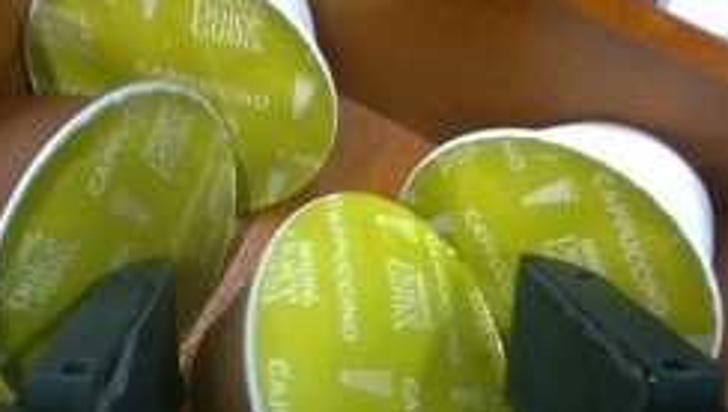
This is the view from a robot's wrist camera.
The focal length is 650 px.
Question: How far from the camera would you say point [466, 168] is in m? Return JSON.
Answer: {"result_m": 0.099}

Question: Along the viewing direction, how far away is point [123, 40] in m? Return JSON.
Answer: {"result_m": 0.099}

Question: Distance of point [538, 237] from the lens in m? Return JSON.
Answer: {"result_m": 0.096}

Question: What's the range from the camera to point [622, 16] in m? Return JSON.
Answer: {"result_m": 0.103}

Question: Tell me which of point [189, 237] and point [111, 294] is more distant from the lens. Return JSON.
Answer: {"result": "point [189, 237]"}

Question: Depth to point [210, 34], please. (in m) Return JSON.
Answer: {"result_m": 0.097}

